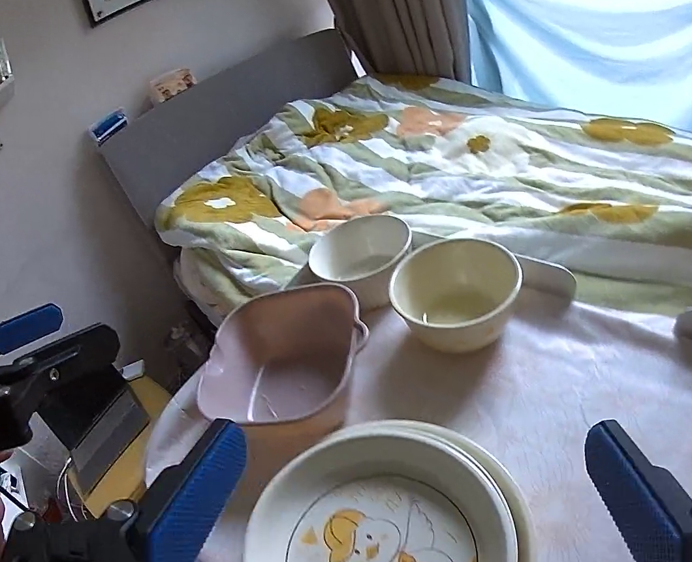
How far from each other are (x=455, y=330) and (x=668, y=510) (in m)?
0.235

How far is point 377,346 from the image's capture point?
1.190 feet

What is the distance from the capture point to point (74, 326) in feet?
3.253

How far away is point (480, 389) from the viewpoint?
29.2cm

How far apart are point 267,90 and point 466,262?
1.169 m

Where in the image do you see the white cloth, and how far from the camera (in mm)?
(576,386), 259 mm

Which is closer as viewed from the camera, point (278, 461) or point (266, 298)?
point (278, 461)

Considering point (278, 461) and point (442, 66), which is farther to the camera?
point (442, 66)

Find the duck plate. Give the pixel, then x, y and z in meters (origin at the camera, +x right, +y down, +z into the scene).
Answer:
[380, 548], at (0.016, 0.174, 0.219)

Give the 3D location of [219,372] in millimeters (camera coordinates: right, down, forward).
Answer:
(-124, 85, 365)

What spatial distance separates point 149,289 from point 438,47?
129.8cm

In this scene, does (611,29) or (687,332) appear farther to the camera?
(611,29)

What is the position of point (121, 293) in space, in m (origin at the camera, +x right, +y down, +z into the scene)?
(-0.688, 0.024, 1.085)

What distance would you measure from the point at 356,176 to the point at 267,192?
0.230m

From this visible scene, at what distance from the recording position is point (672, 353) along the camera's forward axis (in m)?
0.237

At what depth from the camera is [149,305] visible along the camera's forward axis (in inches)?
45.14

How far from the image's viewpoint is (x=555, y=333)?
0.299 m

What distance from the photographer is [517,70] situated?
122.4 cm

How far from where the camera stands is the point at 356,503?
245 mm
